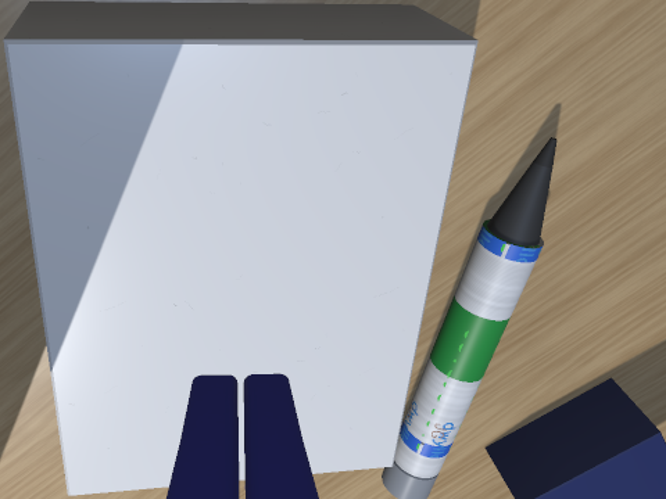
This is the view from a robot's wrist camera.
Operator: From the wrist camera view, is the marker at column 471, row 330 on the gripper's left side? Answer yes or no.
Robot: no
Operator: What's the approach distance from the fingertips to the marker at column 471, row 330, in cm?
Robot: 10.8 cm or so.
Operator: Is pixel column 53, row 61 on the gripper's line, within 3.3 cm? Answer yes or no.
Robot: no
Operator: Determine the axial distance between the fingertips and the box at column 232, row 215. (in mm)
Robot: I'd say 61 mm.
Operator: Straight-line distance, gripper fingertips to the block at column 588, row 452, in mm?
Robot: That's about 195 mm.
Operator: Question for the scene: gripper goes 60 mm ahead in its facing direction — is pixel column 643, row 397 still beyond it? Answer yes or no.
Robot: yes
